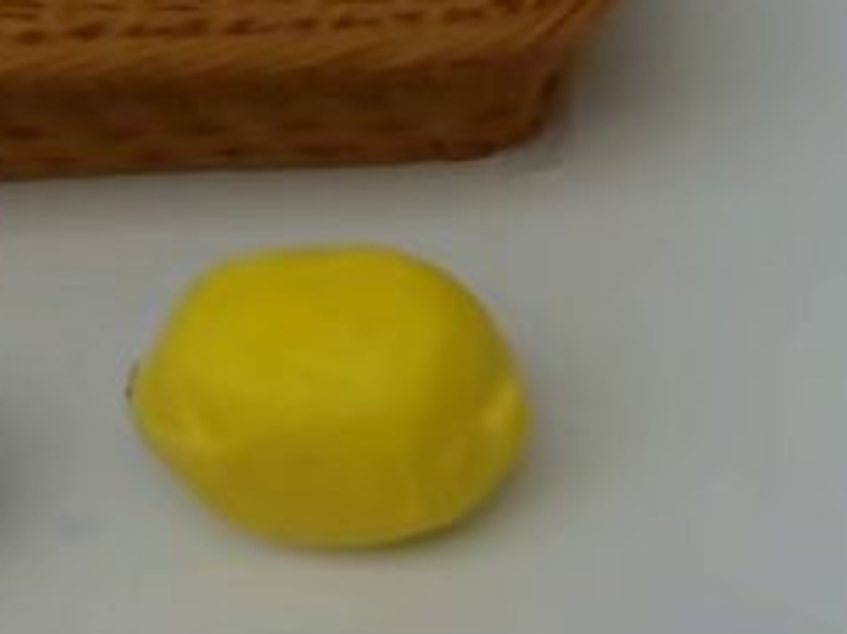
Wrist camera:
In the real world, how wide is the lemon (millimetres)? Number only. 84
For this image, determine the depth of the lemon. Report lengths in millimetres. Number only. 436
